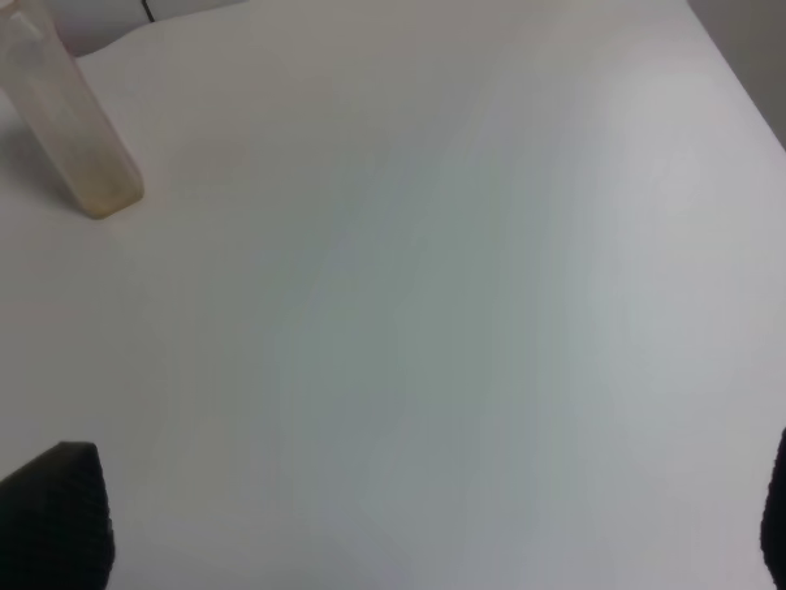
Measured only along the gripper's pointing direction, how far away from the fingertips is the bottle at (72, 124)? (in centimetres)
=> 40.0 centimetres along the approach axis.
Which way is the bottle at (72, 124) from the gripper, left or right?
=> Pretty sure it's left.
